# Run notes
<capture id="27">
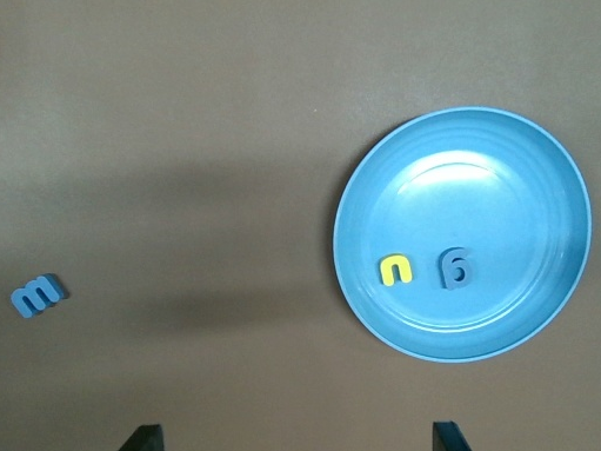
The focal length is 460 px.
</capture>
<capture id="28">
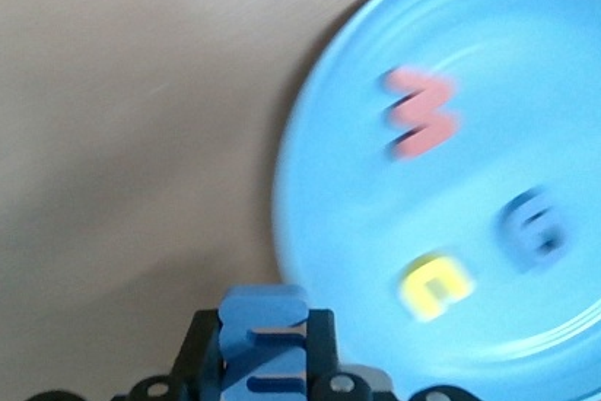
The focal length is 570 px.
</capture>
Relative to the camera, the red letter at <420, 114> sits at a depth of 22.0 centimetres.
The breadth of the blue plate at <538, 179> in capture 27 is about 19.7 centimetres.
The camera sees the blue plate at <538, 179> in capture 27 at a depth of 35.0 centimetres.
